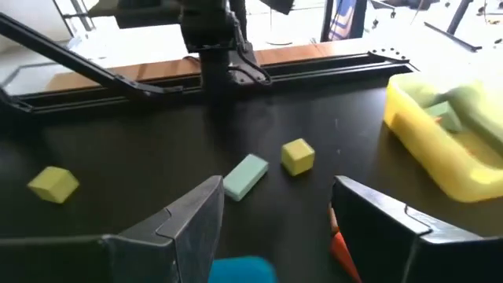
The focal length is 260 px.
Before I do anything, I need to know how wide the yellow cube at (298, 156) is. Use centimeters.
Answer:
4.3 centimeters wide.
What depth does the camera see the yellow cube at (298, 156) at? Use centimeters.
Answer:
Somewhere near 31.4 centimeters.
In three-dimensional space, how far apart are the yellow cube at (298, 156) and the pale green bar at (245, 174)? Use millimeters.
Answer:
~69 millimeters
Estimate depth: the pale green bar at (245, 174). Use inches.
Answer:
The pale green bar at (245, 174) sits about 12.5 inches away.
